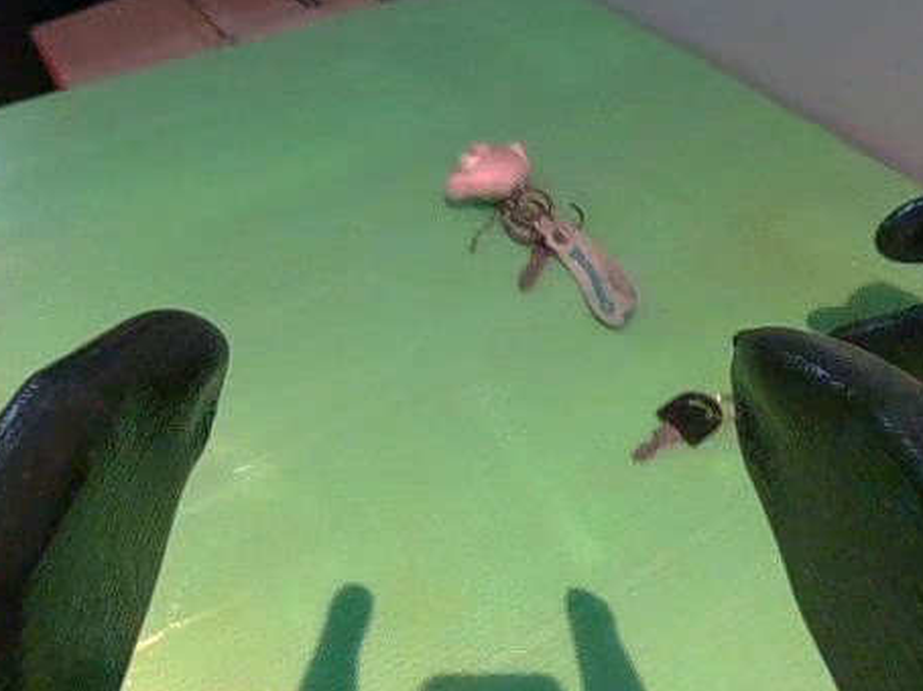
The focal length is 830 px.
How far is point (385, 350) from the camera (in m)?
0.353
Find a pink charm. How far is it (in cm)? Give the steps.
Location: (486, 169)
Edges: (450, 173), (527, 173)
Span in the image = 527 − 450 = 77 px
Real span ≈ 3.8 cm
Distance from the camera = focal length × real span / span in the image = 830 × 3.8 / 77 = 41.0 cm
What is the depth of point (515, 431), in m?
0.321
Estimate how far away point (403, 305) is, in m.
0.371
